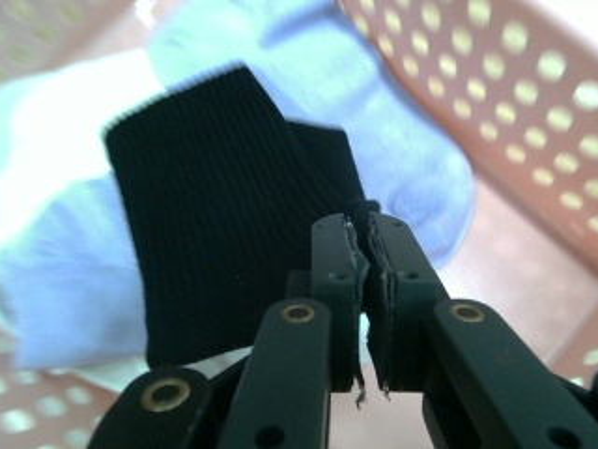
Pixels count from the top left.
**I want to know how far the spot at pixel (34,425) is from the camera. Use cm. Leave out the unit.**
13.4

**I want to know how far the spot at pixel (81,163) is from the camera. Use cm. Leave out the unit.**
19.5

**I want to know how far the spot at pixel (58,103) is from the camera. Use cm. Leave out the unit.**
20.3

**I want to know how far the spot at pixel (486,279) is from the camera. Use cm. Leave out the unit.**
17.9

**I want to know how far the spot at pixel (40,390) is from the camera. Use cm. Leave out the unit.**
14.8

